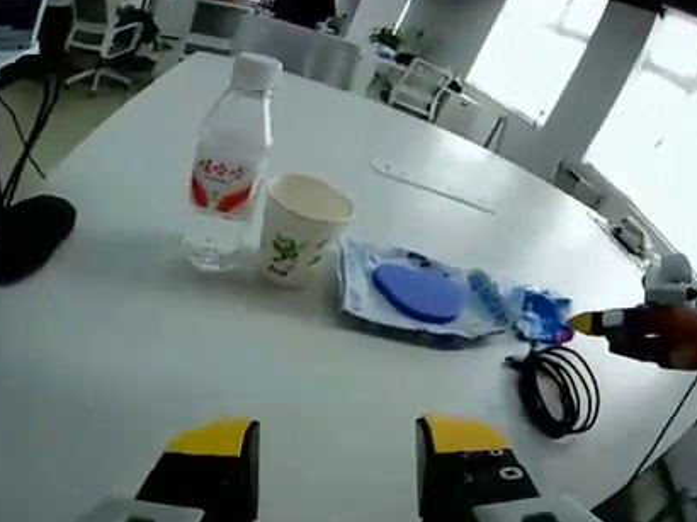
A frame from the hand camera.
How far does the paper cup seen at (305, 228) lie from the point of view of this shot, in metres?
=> Close to 0.268 m.
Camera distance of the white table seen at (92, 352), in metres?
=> 0.194 m, roughly.
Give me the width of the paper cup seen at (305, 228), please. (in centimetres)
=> Roughly 6.2 cm.
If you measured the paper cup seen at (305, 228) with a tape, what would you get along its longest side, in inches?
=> I make the paper cup seen at (305, 228) about 3.8 in.
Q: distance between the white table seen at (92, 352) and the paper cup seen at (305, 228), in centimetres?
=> Roughly 17.9 cm.
